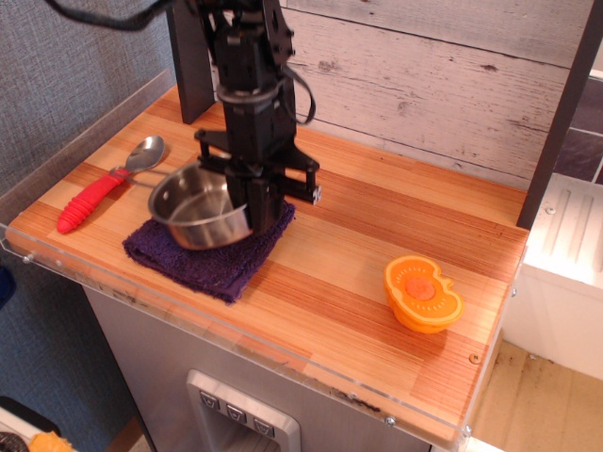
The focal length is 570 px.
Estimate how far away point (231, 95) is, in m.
0.359
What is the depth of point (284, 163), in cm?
37.9
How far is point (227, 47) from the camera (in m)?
0.346
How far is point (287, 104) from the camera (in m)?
0.392
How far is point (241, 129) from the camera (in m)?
0.379
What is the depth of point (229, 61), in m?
0.352
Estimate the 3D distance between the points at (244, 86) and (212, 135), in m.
0.066
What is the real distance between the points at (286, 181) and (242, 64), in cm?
8.5
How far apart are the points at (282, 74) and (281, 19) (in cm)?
4.4
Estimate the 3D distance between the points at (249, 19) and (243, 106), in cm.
5.8
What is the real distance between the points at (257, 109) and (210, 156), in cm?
7.7
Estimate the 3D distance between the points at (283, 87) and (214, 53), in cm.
5.0
